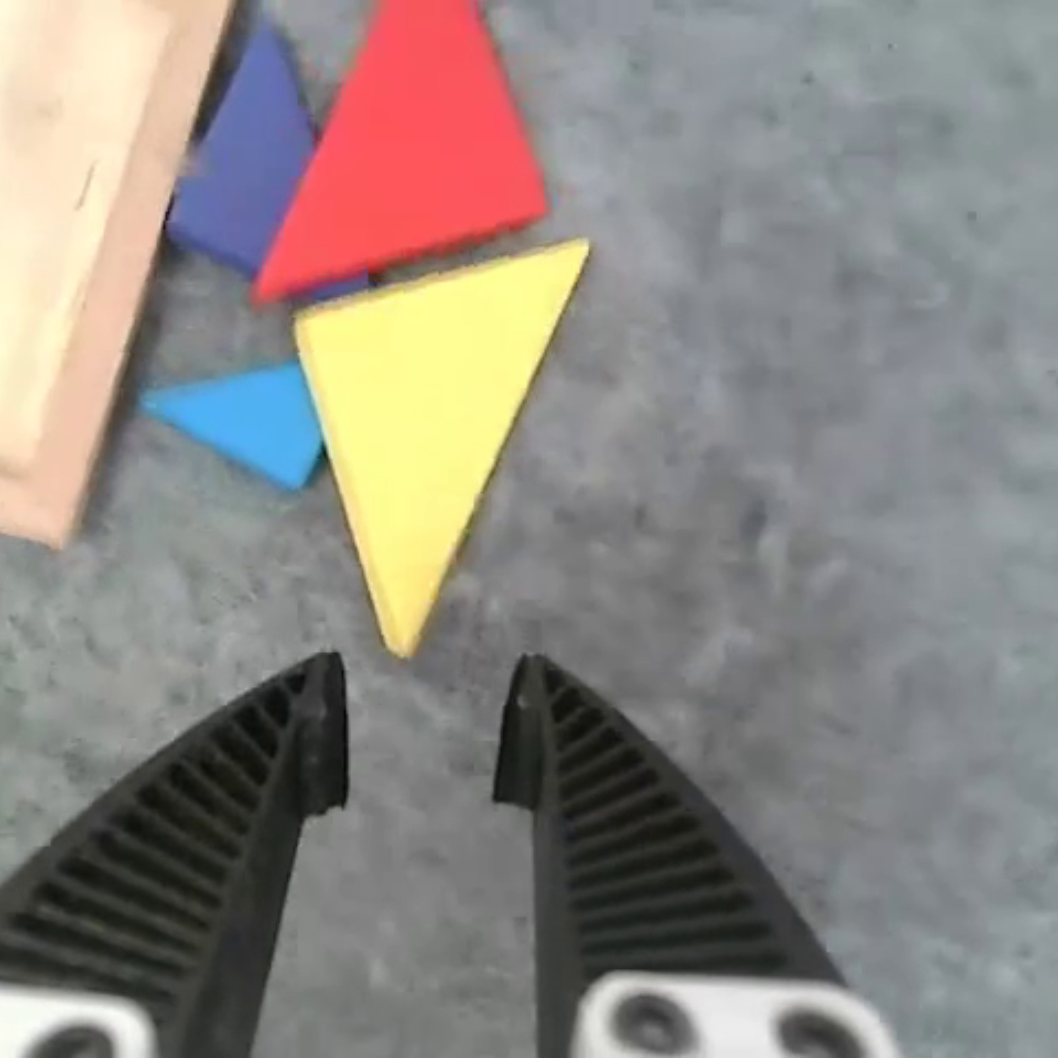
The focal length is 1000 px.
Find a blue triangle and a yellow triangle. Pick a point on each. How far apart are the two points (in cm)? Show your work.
Blue triangle: at (243, 417), depth ≈ 19.7 cm
Yellow triangle: at (426, 402), depth ≈ 20.3 cm
Difference across the image ≈ 3.6 cm
Depth difference = 20.3 - 19.7 = 0.6 cm
Total distance = sqrt(difference across the image^2 + depth difference^2) = sqrt(3.6^2 + 0.6^2) = 3.6 cm
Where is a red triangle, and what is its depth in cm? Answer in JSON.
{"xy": [408, 150], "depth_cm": 21.0}
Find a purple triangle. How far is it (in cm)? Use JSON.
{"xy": [243, 168], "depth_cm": 20.1}
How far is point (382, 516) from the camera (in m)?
0.200
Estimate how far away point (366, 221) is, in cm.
20.7
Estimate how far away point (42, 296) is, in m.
0.196
